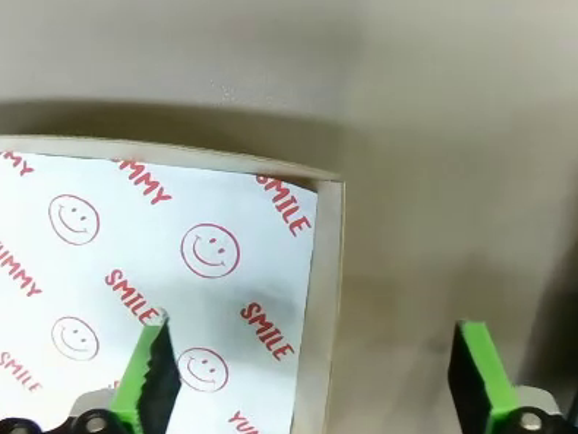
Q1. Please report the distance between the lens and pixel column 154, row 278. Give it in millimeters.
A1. 159mm

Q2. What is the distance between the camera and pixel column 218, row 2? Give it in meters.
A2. 0.133m

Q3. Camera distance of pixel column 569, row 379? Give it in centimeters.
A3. 16.2cm

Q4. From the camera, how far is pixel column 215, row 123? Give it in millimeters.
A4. 144mm

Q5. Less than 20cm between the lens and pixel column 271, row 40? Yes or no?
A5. yes

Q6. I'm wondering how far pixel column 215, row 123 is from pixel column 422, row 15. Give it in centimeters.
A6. 6.3cm

